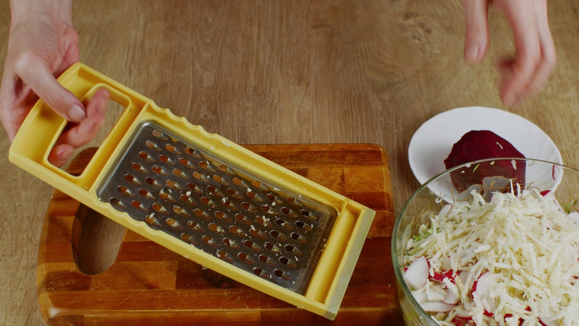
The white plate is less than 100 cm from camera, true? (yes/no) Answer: Yes.
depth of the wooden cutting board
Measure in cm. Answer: 65.8 cm.
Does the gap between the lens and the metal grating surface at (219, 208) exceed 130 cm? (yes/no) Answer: No.
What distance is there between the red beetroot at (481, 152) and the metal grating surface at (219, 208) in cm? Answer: 25.2 cm.
